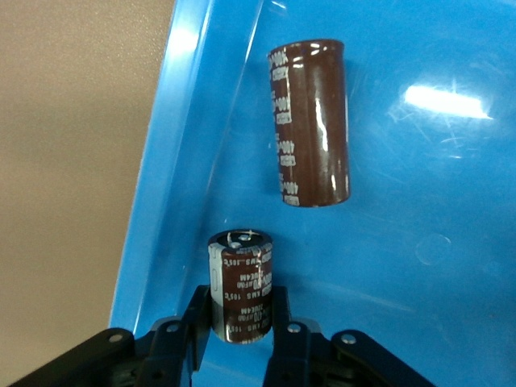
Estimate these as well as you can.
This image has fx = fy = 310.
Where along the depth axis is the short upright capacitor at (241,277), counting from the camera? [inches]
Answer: 5.3 in
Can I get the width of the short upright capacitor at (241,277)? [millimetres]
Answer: 28 mm
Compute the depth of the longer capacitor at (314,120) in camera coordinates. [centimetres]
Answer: 11.4 cm
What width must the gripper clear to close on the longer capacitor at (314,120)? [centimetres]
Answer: 2.7 cm
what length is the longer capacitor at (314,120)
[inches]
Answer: 2.4 in
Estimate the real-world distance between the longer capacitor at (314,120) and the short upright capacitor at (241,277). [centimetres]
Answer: 7.1 cm
